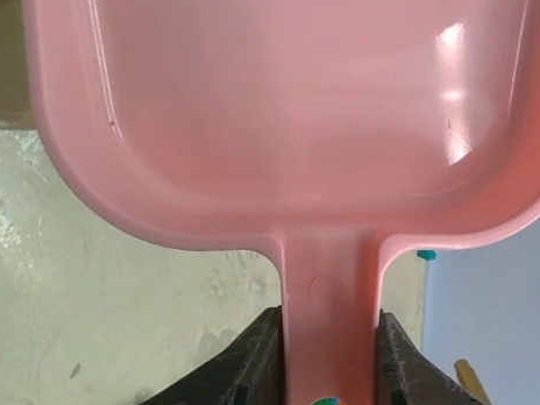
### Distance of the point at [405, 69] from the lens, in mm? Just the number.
146

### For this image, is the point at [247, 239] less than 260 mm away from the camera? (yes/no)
yes

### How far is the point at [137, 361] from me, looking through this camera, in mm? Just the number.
509

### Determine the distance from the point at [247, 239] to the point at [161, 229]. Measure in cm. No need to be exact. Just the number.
2

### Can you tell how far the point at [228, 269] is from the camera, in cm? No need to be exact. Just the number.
55

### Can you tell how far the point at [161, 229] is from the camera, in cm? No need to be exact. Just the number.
13

